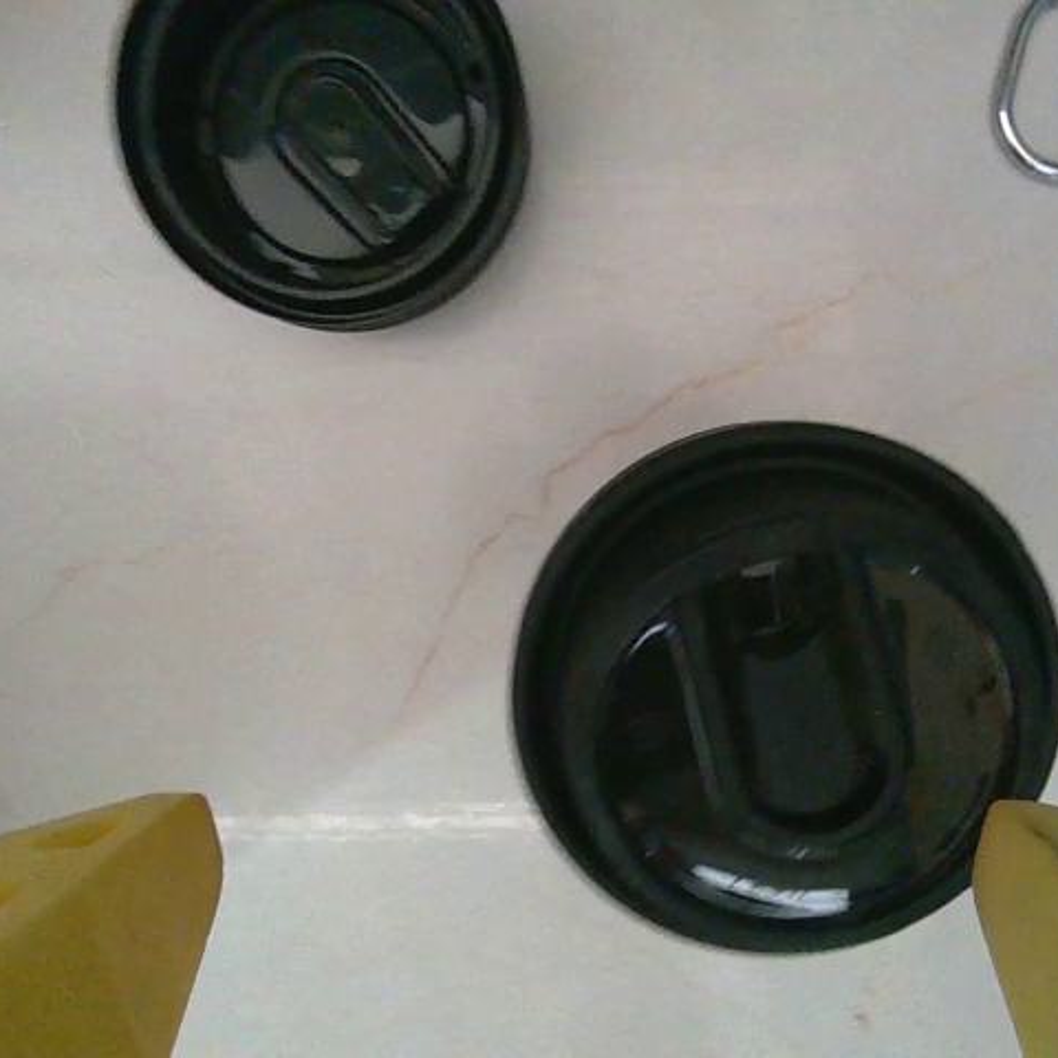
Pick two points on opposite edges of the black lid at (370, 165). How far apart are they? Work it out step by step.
True span ~ 8.8 cm
Opposite edges: (126, 165), (527, 165)
Span in pixels = 527 - 126 = 401 px
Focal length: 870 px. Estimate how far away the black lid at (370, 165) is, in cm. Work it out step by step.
Depth = focal length * true span / span in pixels = 870 * 8.8 / 401 = 19.1 cm
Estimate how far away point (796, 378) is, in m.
0.237
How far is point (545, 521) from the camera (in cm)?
24.4
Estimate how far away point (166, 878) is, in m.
0.084
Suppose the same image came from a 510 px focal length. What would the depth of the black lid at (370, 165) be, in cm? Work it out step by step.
Depth = focal length * true span / span in pixels = 510 * 8.8 / 401 = 11.2 cm
